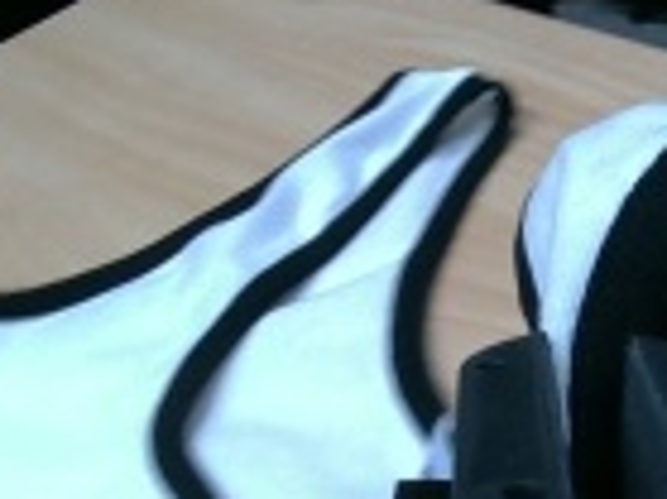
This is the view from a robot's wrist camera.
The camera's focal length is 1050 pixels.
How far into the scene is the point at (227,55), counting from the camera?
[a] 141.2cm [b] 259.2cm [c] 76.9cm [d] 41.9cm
d

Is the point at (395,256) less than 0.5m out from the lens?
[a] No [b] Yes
b

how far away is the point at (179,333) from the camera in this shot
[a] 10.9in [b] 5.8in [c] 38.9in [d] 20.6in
a

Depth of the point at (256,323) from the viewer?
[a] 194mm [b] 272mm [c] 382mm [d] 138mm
b

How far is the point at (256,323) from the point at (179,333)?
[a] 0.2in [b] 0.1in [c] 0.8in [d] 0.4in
c

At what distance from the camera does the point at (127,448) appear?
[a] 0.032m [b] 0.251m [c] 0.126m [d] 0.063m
b

